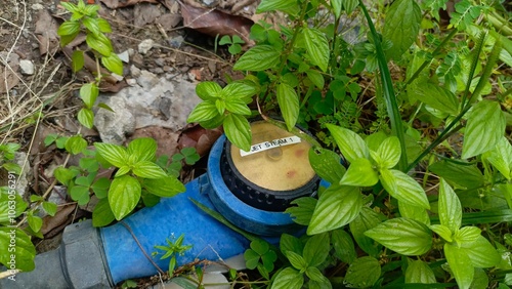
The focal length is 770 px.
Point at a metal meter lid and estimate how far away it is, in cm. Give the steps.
Position in the image: (269, 168)
Endpoints: (221, 162), (318, 178)
Apparent size = √((318 - 221)² + (178 - 162)²) = 98 px
True size ≈ 8.2 cm
Depth = focal length · true size / apparent size = 770 · 8.2 / 98 = 64.4 cm
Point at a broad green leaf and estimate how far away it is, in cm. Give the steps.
Position in the image: (402, 236)
Endpoints: (367, 231), (431, 241)
Apparent size = √((431 - 367)² + (241 - 231)²) = 65 px
True size ≈ 4.5 cm
Depth = focal length · true size / apparent size = 770 · 4.5 / 65 = 53.3 cm
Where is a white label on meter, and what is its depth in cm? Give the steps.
Position in the image: (270, 145)
Endpoints: (240, 153), (299, 137)
Apparent size = √((299 - 240)² + (153 - 137)²) = 61 px
True size ≈ 5.2 cm
Depth = focal length · true size / apparent size = 770 · 5.2 / 61 = 65.6 cm
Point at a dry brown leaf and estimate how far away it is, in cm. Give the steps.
Position in the image: (216, 23)
Endpoints: (181, 13), (250, 31)
Apparent size = √((250 - 181)² + (31 - 13)²) = 71 px
True size ≈ 7.1 cm
Depth = focal length · true size / apparent size = 770 · 7.1 / 71 = 77.0 cm
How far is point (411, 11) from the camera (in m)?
0.589
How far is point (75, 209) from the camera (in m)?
0.668
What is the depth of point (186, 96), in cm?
73.9
